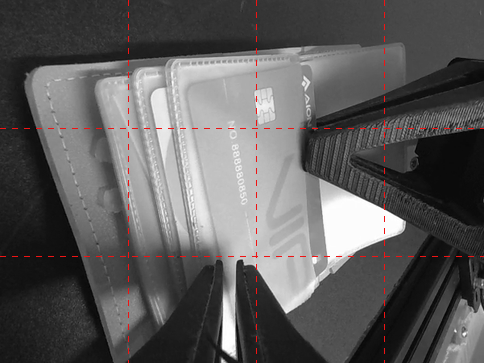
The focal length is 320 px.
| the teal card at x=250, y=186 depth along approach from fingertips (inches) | 0.7 |
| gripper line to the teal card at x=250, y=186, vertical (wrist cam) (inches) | up by 0.9 |
